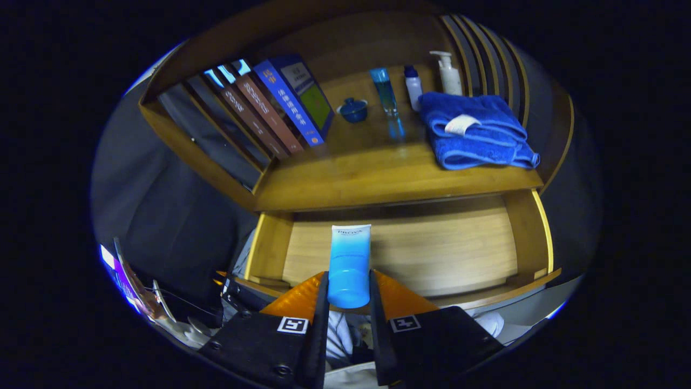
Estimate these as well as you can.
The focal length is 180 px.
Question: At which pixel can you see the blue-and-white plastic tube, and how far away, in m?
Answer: <349, 265>, 0.128 m

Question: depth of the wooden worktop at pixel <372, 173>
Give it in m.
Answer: about 0.277 m

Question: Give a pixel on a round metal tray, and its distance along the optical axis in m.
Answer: no round metal tray in view

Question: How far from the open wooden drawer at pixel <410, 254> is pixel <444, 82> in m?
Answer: about 0.412 m

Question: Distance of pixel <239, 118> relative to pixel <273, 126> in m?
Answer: about 0.084 m

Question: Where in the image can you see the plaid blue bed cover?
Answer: not visible

